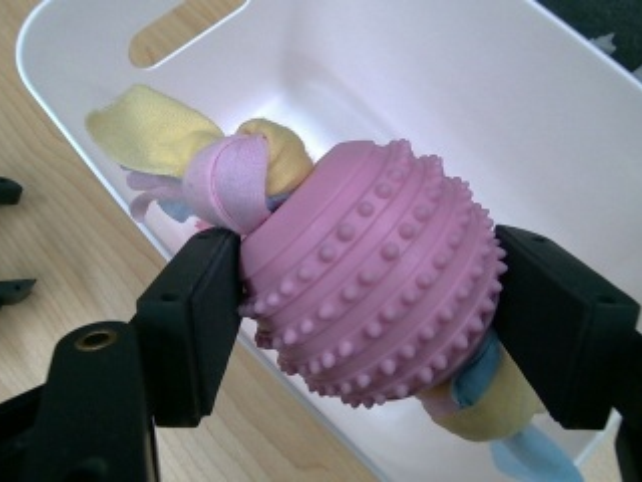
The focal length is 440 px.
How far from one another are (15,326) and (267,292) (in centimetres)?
27.5

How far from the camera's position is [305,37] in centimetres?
29.8

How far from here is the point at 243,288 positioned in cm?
9.4

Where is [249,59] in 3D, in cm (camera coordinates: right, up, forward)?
(-4.7, 12.0, 28.8)

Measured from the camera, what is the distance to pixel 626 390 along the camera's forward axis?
2.68 inches

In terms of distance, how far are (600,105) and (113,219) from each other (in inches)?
11.66

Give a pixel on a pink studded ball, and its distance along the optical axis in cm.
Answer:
(372, 288), 7.7 cm

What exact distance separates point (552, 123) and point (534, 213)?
2.46 inches

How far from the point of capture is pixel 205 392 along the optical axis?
0.074 m

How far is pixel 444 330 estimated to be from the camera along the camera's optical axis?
0.080m

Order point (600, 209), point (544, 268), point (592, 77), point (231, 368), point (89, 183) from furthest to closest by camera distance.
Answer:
1. point (89, 183)
2. point (231, 368)
3. point (600, 209)
4. point (592, 77)
5. point (544, 268)

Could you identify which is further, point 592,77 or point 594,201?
point 594,201

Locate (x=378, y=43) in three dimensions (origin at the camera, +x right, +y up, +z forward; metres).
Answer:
(0.036, 0.123, 0.270)

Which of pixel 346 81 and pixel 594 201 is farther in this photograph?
pixel 346 81

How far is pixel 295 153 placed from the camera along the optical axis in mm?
89

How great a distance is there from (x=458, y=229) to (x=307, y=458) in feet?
0.745

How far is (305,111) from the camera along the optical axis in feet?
1.075

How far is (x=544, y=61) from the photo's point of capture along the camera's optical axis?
0.199m
